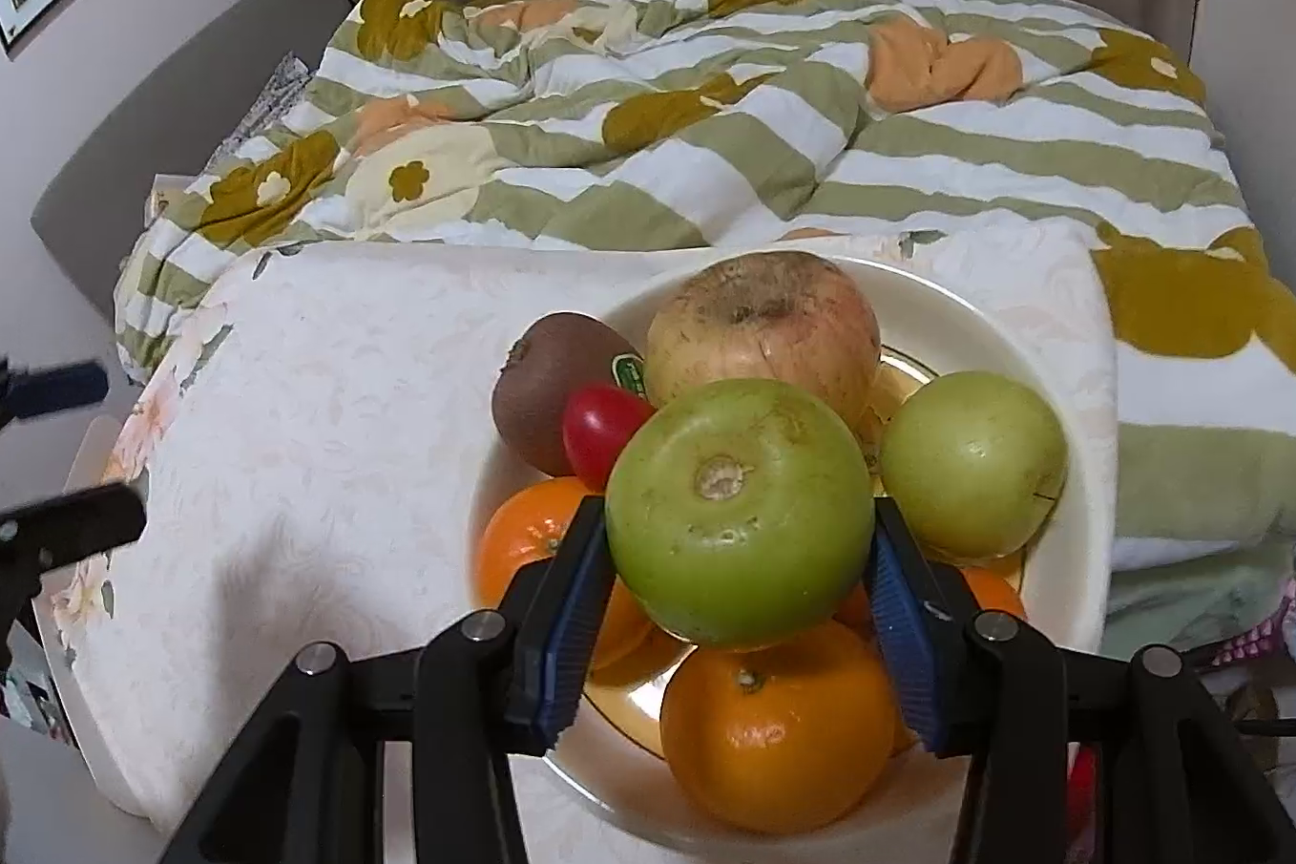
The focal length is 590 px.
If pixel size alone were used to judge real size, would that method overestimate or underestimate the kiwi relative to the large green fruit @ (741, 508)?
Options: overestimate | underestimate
underestimate
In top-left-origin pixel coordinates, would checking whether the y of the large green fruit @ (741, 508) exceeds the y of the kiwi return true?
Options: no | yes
yes
